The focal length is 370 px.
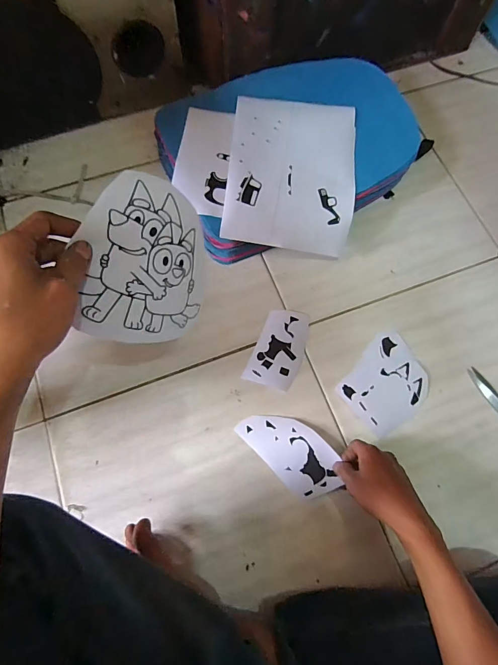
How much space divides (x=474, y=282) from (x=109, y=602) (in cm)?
66.2

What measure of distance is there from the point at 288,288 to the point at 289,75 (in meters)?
0.41

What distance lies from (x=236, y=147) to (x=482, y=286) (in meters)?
0.47

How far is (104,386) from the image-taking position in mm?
557

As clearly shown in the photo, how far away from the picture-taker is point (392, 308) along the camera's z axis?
607mm

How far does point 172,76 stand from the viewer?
674mm

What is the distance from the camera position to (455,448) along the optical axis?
1.800ft

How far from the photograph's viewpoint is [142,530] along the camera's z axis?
0.45 m

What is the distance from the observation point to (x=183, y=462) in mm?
528

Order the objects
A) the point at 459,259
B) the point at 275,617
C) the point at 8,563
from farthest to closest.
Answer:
the point at 459,259, the point at 275,617, the point at 8,563

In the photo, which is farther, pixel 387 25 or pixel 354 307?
pixel 387 25

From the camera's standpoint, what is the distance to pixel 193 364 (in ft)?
1.88

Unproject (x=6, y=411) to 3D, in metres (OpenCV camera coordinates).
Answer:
(-0.165, 0.054, 0.253)

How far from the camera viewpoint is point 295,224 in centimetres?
59.2

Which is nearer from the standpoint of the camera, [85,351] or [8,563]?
[8,563]

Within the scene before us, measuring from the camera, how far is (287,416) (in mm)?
554

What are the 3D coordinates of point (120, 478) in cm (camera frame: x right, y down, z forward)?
(-17.9, 20.3, 51.8)

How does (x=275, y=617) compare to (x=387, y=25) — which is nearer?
(x=275, y=617)

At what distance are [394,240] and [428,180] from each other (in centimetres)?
15.1

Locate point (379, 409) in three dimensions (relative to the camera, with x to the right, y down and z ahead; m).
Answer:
(0.194, 0.114, 0.553)

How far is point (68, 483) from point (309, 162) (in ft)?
2.02

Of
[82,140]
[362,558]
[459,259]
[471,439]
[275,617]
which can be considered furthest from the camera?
[82,140]

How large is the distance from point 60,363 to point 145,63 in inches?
20.82
